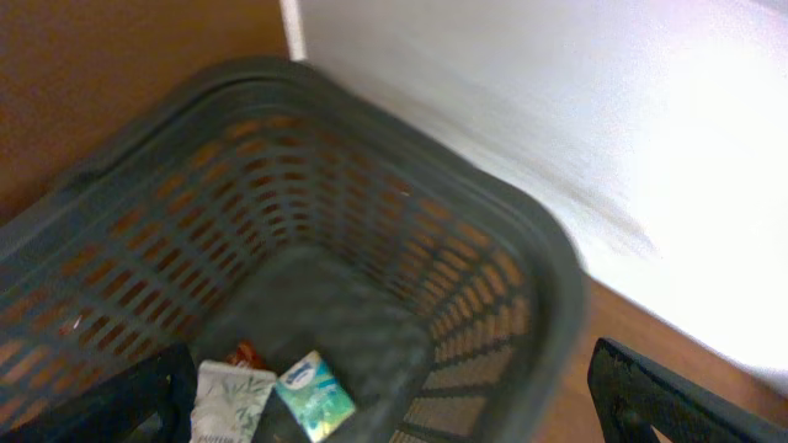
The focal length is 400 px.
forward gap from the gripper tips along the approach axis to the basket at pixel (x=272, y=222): 0.32m
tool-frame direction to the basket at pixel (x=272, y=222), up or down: Down
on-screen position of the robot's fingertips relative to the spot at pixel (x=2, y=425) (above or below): Above
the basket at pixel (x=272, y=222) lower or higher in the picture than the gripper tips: Higher
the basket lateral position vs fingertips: Left: 0.13m
